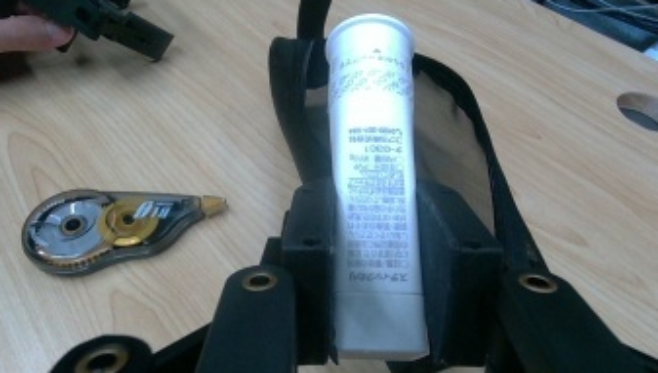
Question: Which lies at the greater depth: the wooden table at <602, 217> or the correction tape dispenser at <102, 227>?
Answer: The wooden table.

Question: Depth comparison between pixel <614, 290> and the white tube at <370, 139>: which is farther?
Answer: Pixel <614, 290>.

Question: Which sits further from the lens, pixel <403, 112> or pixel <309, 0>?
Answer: Pixel <309, 0>.

